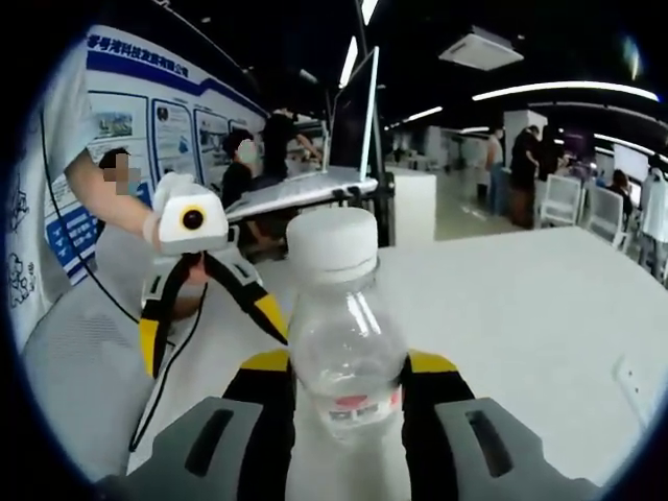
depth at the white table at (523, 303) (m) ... 0.248
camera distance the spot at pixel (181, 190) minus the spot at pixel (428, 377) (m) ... 0.091
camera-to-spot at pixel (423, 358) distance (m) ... 0.095
